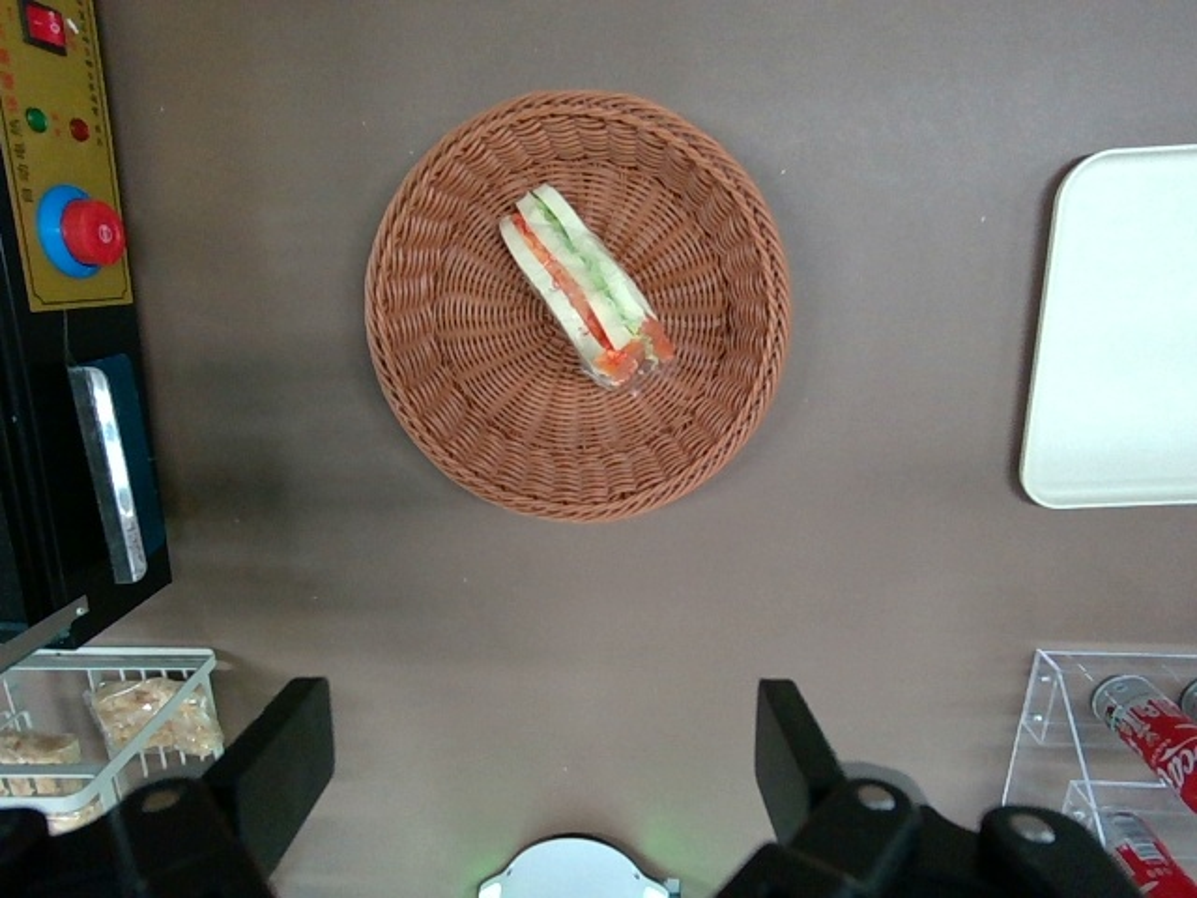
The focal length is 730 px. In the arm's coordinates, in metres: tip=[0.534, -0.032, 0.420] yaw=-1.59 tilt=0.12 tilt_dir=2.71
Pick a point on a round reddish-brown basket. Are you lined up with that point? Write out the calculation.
Round reddish-brown basket: pixel (483, 382)
Going straight down, the gripper lands at: (610, 378)
Gap right in the picture ≈ -0.098 m
Gap up in the picture ≈ -0.001 m
Picture right, in the arm's axes = (cos(yaw), sin(yaw)) = (cos(-1.59), sin(-1.59)) = (-0.019, -1.000)
Picture up, in the arm's axes = (-sin(yaw), cos(yaw)) = (1.000, -0.019)
Move = gap right × picture right + gap up × picture up = -0.098 × (-0.019, -1.000) + (-0.001) × (1.000, -0.019) = (0.001, 0.098) m
New position = tip + move = (0.534, -0.032) + (0.001, 0.098) = (0.535, 0.066) m
Distance to move = √(0.001² + 0.098²) = 0.098 m
Lined up (within 0.02 m)? 0.098 ≥ 0.02, so no
